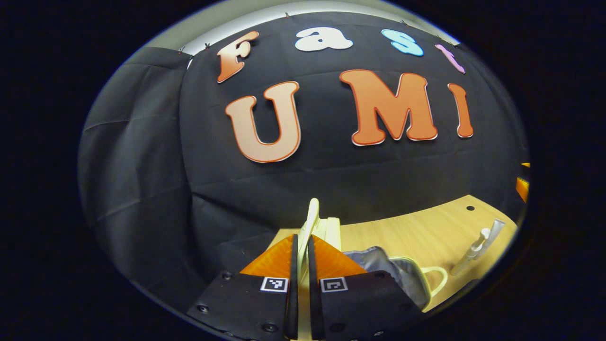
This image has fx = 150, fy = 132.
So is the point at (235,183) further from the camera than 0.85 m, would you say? No.
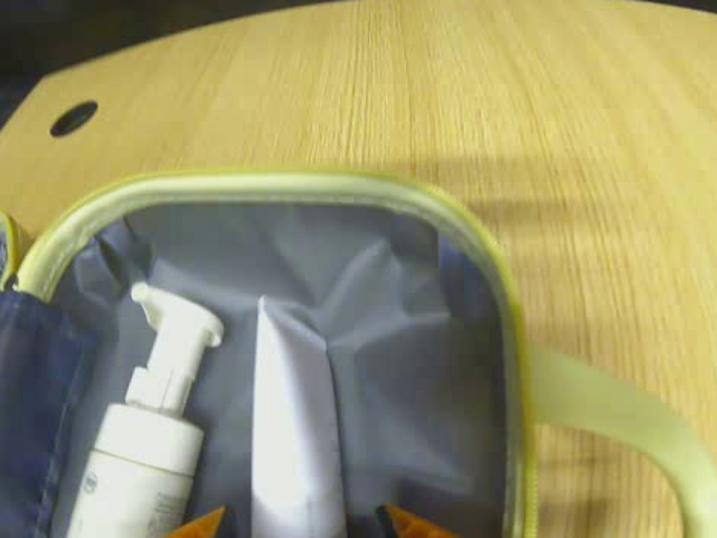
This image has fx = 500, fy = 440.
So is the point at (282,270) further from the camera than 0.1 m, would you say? Yes.
